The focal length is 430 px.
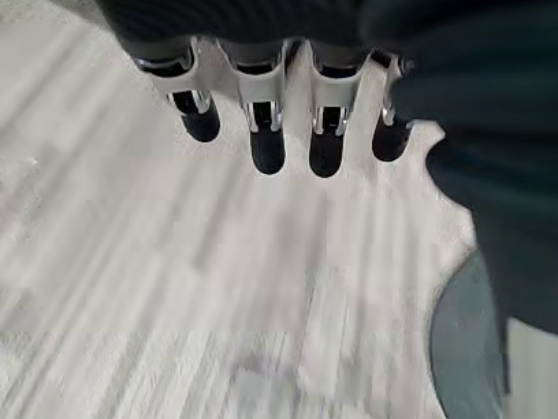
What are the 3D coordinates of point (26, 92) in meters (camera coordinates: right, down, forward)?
(-0.381, -0.175, 0.701)

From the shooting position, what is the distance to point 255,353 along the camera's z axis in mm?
636

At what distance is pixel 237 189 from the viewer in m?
0.789

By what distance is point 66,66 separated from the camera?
0.759m

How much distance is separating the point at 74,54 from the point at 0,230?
353 mm

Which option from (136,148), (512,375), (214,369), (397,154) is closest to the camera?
(512,375)

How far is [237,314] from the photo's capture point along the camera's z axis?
2.161 feet

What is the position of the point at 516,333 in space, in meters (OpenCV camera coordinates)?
(0.044, 0.023, 0.073)

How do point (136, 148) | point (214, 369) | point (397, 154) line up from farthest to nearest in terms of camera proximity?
point (136, 148)
point (214, 369)
point (397, 154)

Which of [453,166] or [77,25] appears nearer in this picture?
[453,166]

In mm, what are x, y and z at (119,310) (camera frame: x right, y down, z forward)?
(-215, 138, 588)

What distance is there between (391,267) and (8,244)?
0.654m

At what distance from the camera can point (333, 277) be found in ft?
2.576

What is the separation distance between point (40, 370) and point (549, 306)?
578 mm

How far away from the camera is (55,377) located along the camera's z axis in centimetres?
51.4

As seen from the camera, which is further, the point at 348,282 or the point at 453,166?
the point at 348,282

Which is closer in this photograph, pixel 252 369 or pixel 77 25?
pixel 252 369

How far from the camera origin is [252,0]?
0.074 meters

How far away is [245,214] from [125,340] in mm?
297

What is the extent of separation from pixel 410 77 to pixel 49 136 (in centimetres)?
71.6

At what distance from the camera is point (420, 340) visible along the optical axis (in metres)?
0.804

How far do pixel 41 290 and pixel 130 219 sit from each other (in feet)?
0.516

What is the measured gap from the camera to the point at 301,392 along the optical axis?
63.4 centimetres
